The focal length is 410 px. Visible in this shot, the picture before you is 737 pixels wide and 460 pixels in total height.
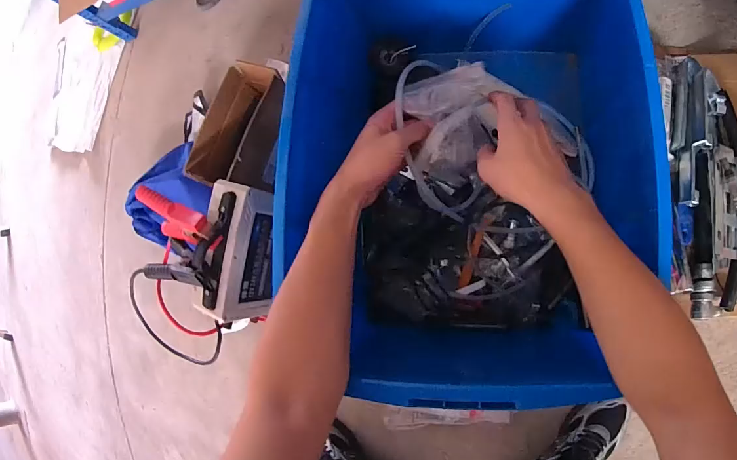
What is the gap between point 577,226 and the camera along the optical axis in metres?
0.319

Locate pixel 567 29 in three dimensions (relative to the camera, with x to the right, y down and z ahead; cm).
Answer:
(29.7, -31.4, 51.6)

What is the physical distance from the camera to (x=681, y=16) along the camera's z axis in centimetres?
56.5

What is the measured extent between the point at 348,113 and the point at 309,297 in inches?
12.23

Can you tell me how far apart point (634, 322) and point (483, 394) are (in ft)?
0.560

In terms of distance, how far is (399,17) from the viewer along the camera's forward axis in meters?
0.609

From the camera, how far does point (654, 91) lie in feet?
1.060

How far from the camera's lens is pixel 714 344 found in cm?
52.5

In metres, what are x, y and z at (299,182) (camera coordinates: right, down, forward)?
(-0.081, -0.054, 0.466)

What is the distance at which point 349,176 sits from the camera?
440 millimetres

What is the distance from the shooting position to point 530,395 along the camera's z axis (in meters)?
0.359

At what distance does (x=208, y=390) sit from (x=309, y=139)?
2.291 ft

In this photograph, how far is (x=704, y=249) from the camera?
458 mm

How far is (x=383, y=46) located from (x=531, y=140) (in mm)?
395

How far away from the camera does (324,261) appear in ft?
1.332

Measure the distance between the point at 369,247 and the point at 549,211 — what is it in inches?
14.82

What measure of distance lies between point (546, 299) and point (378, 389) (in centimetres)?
33.3

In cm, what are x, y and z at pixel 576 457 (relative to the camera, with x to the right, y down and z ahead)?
(30.2, 37.4, 50.6)
